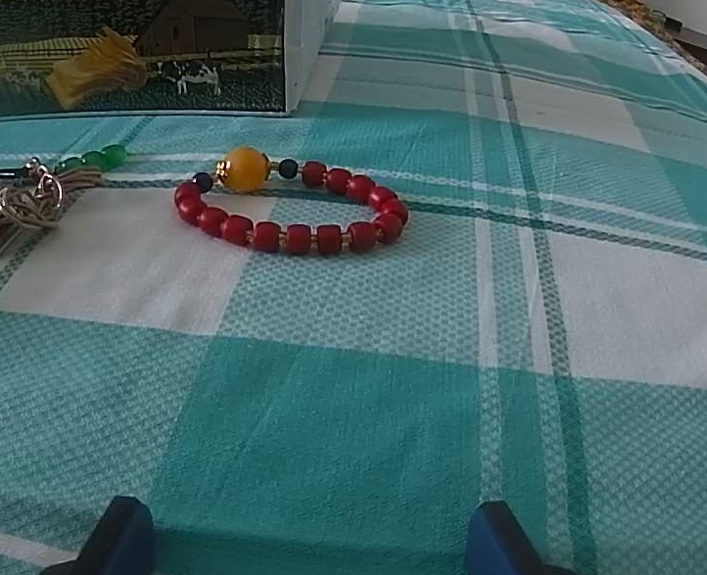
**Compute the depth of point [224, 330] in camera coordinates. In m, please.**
Looks like 0.163 m.

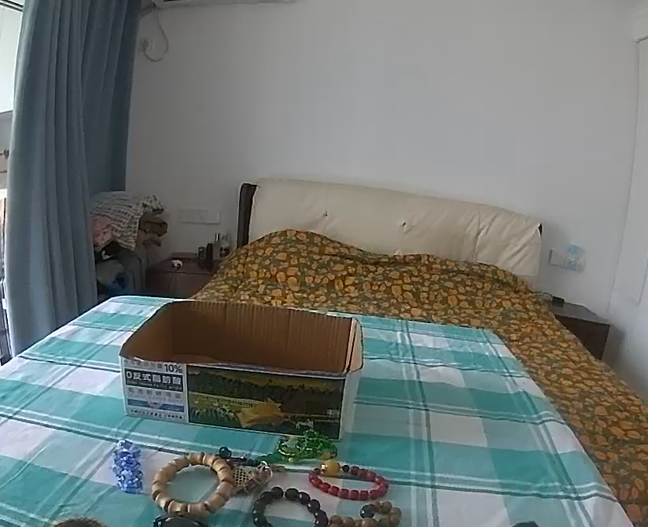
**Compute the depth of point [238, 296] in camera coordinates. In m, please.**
Looks like 2.133 m.

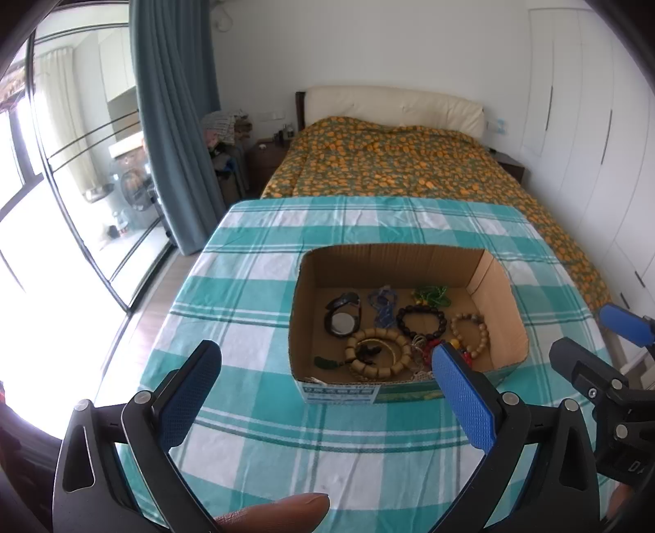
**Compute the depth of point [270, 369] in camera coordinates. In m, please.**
Looks like 0.326 m.

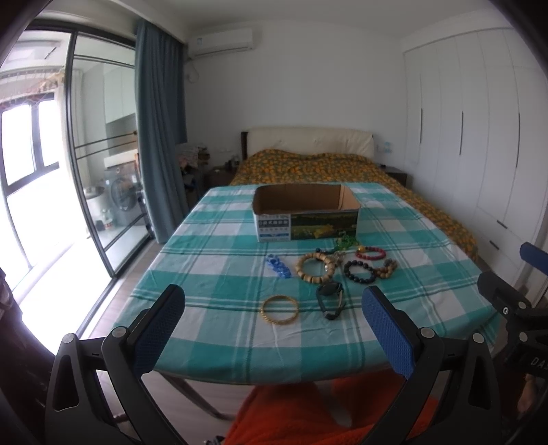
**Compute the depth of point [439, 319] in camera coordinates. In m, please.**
Looks like 0.275 m.

